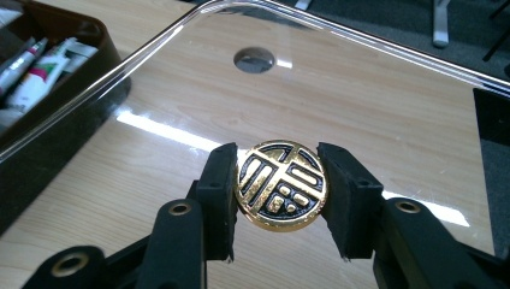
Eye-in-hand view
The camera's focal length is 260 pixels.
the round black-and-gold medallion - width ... 29mm
